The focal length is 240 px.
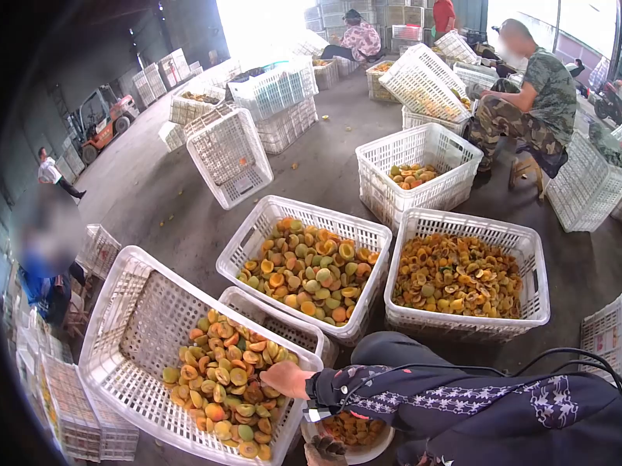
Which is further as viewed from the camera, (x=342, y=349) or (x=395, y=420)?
(x=342, y=349)

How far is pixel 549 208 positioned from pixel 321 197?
55.33 inches

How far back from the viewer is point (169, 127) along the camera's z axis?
2120 mm

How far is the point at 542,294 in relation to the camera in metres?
0.44

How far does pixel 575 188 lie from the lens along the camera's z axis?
0.64m

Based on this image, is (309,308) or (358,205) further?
(358,205)

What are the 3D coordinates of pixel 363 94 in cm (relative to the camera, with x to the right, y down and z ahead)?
(45.1, -134.4, 198.3)

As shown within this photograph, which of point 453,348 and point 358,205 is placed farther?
point 358,205

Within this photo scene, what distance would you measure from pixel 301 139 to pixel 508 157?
4.804ft

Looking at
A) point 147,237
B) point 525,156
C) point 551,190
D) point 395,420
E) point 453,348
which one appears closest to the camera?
point 395,420

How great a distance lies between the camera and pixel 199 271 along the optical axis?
115.7 cm

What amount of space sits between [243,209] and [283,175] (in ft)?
1.05

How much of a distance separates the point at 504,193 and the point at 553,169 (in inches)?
14.66

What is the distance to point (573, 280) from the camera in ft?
1.92

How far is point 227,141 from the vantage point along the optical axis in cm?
136.7

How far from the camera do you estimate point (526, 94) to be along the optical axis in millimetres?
612

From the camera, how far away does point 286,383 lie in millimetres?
426

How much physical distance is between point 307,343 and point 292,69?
4.957ft

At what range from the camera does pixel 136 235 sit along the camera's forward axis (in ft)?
4.94

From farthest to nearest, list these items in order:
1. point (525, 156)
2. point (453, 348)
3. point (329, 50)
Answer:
point (329, 50) > point (525, 156) > point (453, 348)

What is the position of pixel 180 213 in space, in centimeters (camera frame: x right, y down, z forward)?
(-93.8, -14.3, 151.5)

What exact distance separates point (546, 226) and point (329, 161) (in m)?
1.35

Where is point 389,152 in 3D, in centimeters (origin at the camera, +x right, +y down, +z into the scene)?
(36.8, -39.6, 106.7)
